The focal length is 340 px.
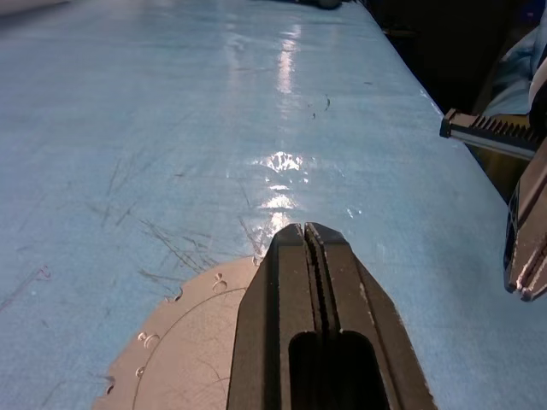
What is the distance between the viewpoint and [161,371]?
4.71 inches

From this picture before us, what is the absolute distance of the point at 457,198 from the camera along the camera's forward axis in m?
0.237

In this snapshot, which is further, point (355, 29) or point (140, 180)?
point (355, 29)

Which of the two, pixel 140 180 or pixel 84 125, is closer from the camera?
pixel 140 180

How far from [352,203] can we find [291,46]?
346mm

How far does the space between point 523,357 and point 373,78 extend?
337mm

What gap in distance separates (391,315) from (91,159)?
0.872 feet

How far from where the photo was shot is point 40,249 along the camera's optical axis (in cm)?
19.4

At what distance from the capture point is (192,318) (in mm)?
140

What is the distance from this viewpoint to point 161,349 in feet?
0.424

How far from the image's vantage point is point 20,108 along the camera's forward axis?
0.327 metres

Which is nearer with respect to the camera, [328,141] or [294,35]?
[328,141]

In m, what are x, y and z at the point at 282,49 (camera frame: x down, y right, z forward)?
(-0.222, 0.014, 0.475)

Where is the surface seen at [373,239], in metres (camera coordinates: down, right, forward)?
(0.021, 0.061, 0.206)

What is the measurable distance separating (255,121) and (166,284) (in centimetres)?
18.9

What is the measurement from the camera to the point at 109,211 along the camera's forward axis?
218mm

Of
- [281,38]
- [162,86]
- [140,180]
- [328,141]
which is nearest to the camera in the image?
[140,180]

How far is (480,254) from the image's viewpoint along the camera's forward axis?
0.198 metres

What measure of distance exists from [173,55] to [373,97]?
0.273m

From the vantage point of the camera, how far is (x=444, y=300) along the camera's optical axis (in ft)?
0.573

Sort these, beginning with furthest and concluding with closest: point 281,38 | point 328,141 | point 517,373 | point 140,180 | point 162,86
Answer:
point 281,38 > point 162,86 > point 328,141 > point 140,180 > point 517,373

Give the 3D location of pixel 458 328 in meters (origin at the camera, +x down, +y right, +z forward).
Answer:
(0.060, 0.091, 0.163)

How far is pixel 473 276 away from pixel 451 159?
0.403 feet
